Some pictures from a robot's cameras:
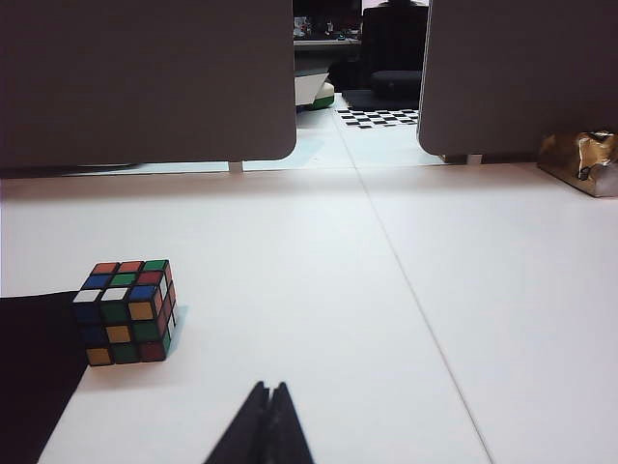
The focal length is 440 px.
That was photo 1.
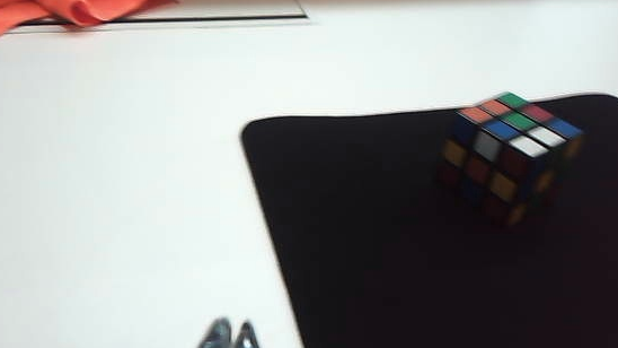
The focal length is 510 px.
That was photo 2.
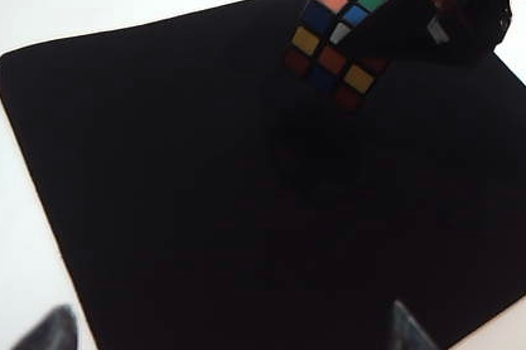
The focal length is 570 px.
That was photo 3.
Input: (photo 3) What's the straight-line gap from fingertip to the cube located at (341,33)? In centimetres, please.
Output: My estimate: 25.6cm.
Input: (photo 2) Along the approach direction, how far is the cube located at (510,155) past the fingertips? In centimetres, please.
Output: 20.0cm along the approach axis.
